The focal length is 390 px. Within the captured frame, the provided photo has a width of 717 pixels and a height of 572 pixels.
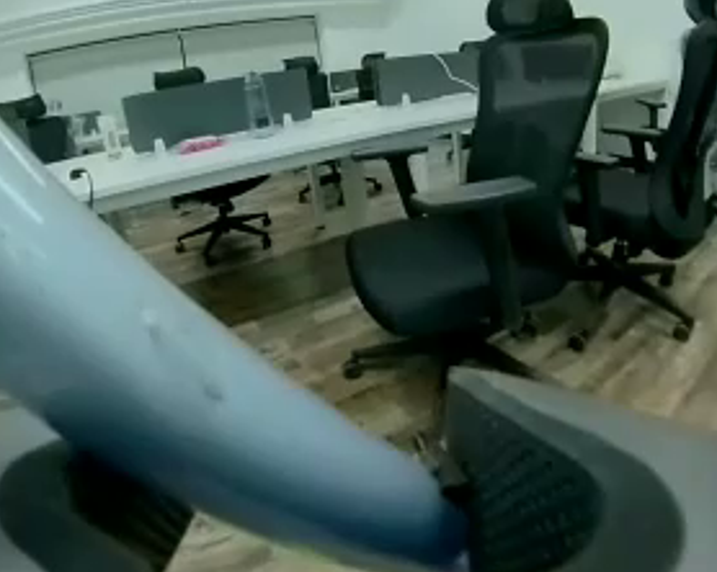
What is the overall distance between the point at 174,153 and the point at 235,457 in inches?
59.18

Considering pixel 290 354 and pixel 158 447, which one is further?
pixel 290 354

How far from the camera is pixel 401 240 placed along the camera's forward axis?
117.5 centimetres

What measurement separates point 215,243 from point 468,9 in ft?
11.04

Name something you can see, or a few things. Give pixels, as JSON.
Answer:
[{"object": "pale shaft", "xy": [3, 248]}]

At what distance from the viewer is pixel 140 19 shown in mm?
3065

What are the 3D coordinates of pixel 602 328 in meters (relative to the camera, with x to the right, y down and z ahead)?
(0.914, 0.193, 1.391)

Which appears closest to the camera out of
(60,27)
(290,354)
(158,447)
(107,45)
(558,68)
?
(158,447)

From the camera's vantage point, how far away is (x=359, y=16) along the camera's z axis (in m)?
4.28

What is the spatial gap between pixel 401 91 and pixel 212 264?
1482 mm

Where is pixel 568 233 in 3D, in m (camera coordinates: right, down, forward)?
(0.503, -0.108, 0.878)

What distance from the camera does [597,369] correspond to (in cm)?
123.3

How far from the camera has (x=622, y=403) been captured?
1097 mm

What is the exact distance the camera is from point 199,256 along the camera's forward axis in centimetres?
237.7

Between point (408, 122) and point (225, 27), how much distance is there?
3.87m

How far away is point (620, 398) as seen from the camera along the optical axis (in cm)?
111.3

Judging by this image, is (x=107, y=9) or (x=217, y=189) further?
(x=107, y=9)

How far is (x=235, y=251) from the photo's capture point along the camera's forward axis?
7.904 ft
